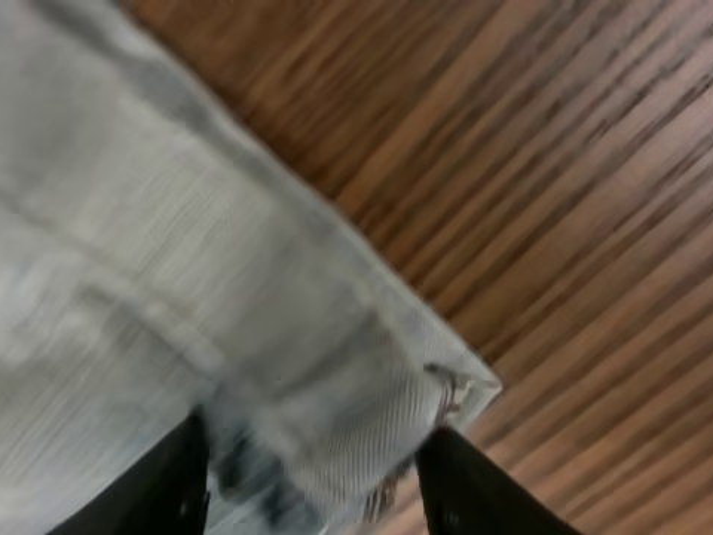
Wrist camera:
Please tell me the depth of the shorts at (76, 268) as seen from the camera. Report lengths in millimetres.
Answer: 84
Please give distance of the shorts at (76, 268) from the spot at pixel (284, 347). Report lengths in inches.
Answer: 1.6
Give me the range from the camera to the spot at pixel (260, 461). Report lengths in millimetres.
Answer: 100
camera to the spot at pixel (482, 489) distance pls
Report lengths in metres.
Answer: 0.067
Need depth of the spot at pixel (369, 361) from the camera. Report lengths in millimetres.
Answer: 91
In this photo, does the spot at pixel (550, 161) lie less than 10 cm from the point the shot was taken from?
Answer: Yep.
